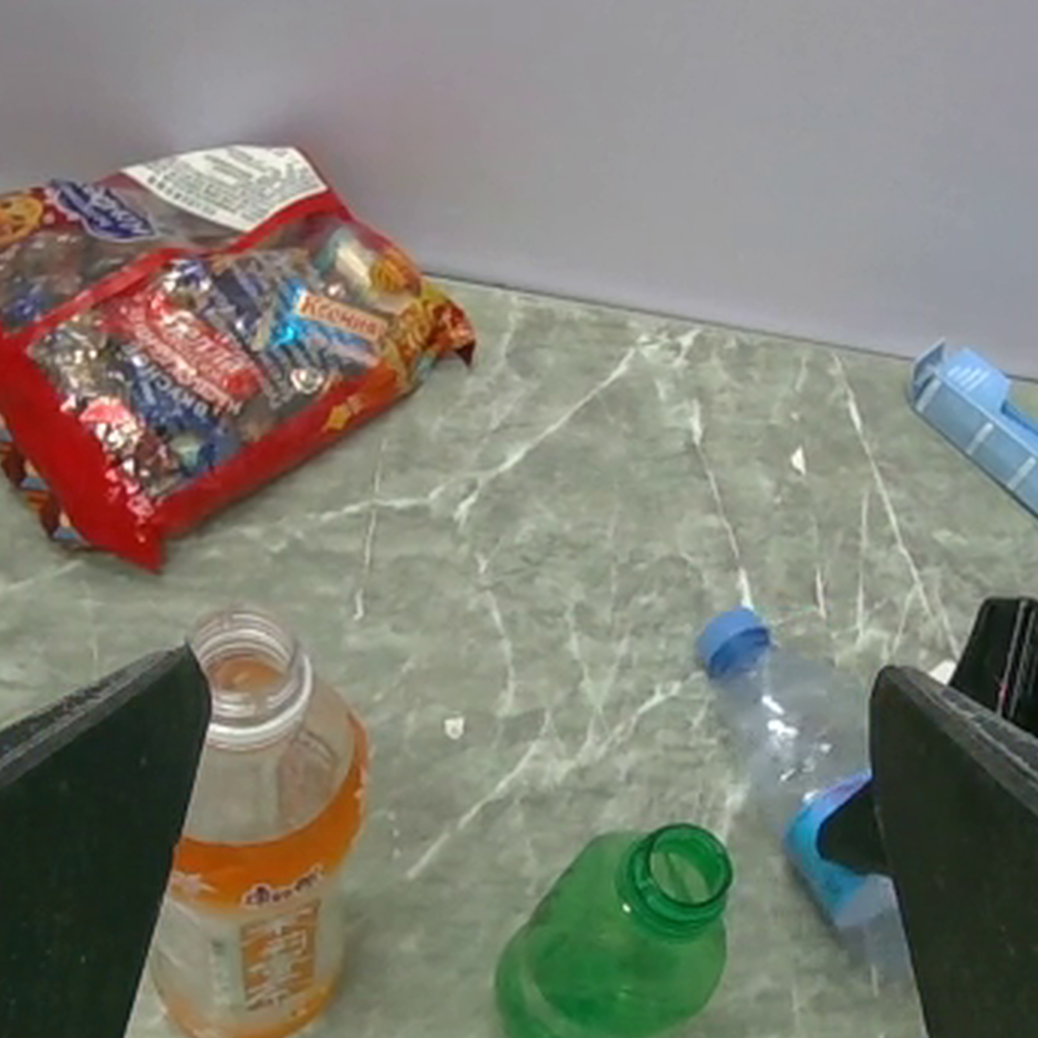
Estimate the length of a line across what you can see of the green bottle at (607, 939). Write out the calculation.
Physical span ~ 5.7 cm
Edges: (551, 891), (694, 1013)
Span in the image = sqrt((694 - 551)**2 + (1013 - 891)**2) = 188 px
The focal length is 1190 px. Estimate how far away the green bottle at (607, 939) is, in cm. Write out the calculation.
Depth = focal length * physical span / span in the image = 1190 * 5.7 / 188 = 36.1 cm
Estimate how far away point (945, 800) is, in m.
0.117
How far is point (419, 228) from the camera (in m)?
0.651
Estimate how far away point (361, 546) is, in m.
0.548
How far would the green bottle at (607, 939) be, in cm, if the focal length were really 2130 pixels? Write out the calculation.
Depth = focal length * physical span / span in the image = 2130 * 5.7 / 188 = 64.6 cm
